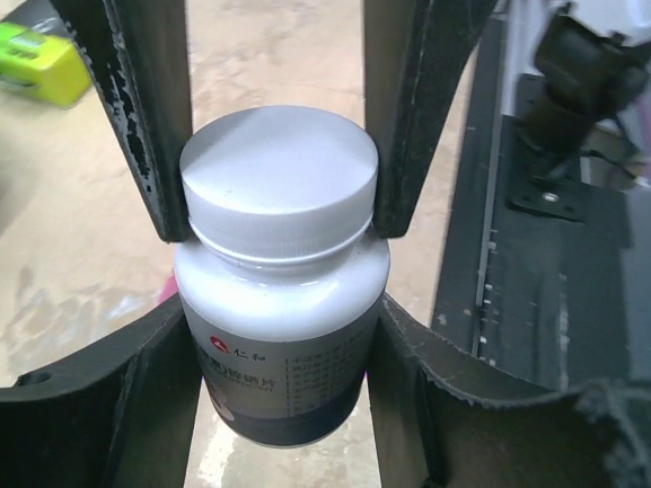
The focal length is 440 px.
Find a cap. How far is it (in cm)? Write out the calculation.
Position in the image: (279, 178)
Opposite edges: (183, 183), (375, 183)
Size in pixels = 375 − 183 = 192 px
True size ≈ 3.5 cm
Distance = focal length × true size / size in pixels = 440 × 3.5 / 192 = 8.0 cm
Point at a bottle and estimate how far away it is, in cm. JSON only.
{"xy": [282, 265], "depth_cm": 8.1}
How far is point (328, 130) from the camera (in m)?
0.092
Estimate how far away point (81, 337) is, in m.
0.338
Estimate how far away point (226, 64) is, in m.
0.522
